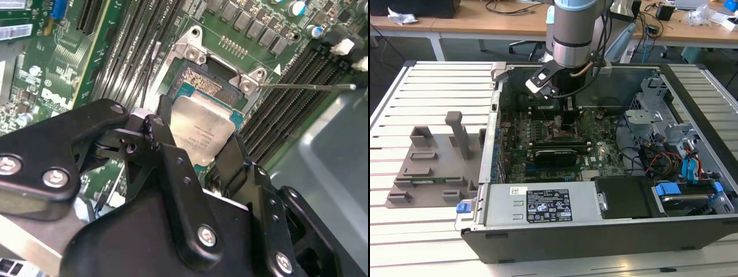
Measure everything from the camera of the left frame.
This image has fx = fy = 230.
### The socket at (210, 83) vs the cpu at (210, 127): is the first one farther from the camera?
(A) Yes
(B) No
(A) Yes

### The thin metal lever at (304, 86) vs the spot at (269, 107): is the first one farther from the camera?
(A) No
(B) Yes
(A) No

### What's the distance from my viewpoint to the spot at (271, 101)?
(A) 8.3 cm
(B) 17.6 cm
(B) 17.6 cm

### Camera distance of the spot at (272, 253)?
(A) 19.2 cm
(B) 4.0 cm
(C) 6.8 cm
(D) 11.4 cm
(C) 6.8 cm

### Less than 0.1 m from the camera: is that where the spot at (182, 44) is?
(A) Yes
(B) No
(B) No

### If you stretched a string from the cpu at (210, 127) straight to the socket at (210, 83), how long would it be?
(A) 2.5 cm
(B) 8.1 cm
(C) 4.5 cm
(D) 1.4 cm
(C) 4.5 cm

